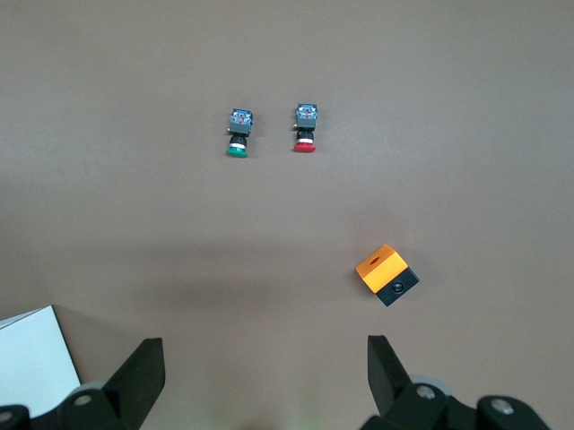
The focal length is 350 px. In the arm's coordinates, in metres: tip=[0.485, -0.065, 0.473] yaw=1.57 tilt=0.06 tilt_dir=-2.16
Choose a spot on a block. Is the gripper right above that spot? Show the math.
Block: at (386, 272)
Going straight down, the gripper lands at: (294, 227)
Error right in the image ≈ 0.152 m
Error up in the image ≈ -0.069 m
Image right, in the arm's axes = (cos(yaw), sin(yaw)) = (cos(1.57), sin(1.57)) = (0.001, 1.000)
Image up, in the arm's axes = (-sin(yaw), cos(yaw)) = (-1.000, 0.001)
Move = error right * image right + error up * image up = 0.152 * (0.001, 1.000) + (-0.069) * (-1.000, 0.001) = (0.069, 0.152) m
Goal = tip + move = (0.485, -0.065) + (0.069, 0.152) = (0.554, 0.087) m
Length of the move = sqrt(0.069^2 + 0.152^2) = 0.167 m
Lined up (within 0.02 m)? 0.167 >= 0.02, so no
